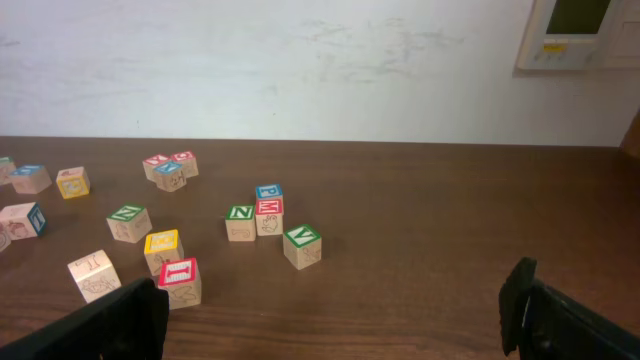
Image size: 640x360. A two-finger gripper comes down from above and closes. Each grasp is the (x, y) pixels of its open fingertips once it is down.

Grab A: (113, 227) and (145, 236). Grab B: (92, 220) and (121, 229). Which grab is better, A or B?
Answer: A

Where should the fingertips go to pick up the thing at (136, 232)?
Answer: [[111, 249], [152, 212]]

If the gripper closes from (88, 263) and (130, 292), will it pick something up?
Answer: Yes

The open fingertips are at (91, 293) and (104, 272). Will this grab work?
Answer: No

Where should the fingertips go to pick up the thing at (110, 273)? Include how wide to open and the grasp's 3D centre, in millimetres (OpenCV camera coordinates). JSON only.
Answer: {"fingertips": [[58, 298], [133, 269]], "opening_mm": 62, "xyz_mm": [-209, 99, 306]}

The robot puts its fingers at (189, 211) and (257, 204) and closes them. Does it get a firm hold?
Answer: No

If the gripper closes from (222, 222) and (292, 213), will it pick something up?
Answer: Yes

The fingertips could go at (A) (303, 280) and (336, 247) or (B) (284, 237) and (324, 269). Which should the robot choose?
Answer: B

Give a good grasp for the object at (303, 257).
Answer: [[274, 255], [329, 249]]

